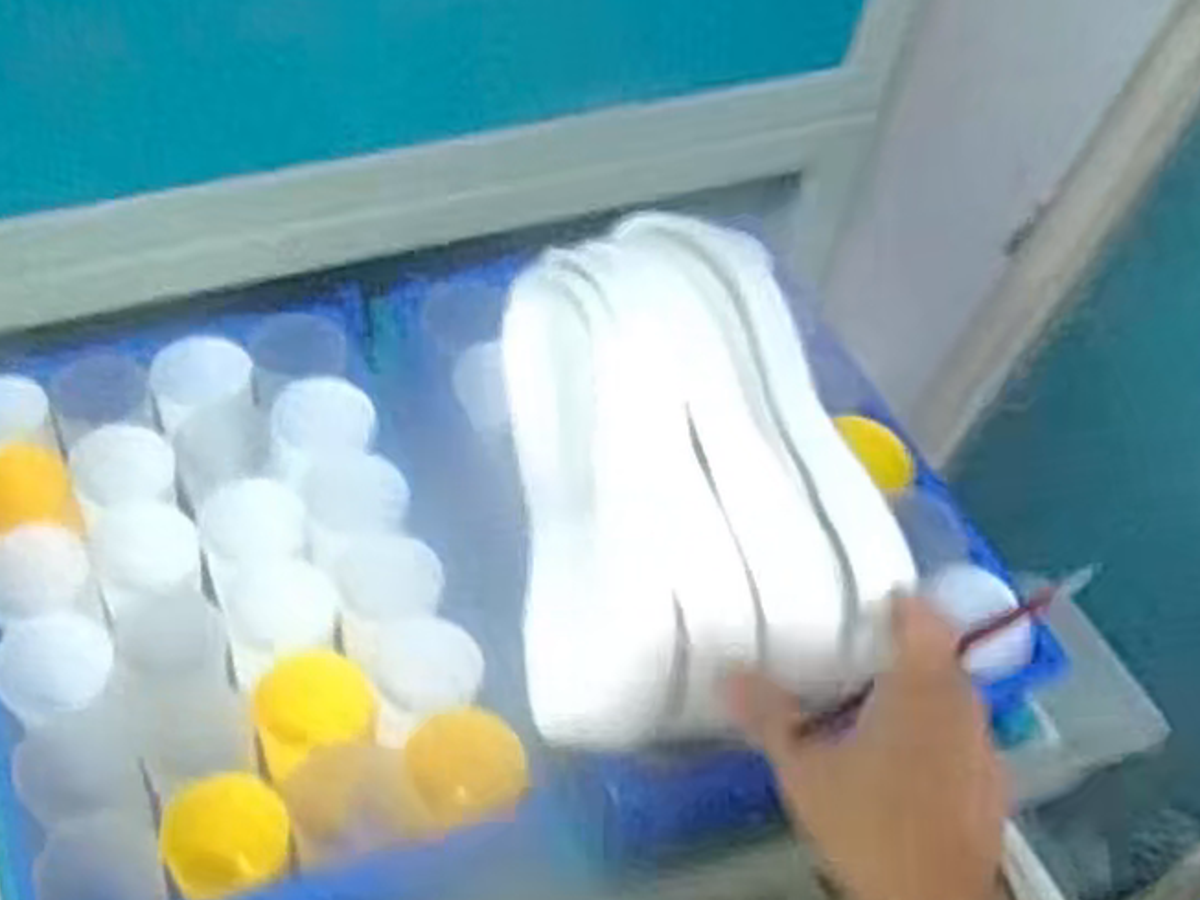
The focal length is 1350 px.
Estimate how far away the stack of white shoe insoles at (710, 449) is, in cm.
73.2
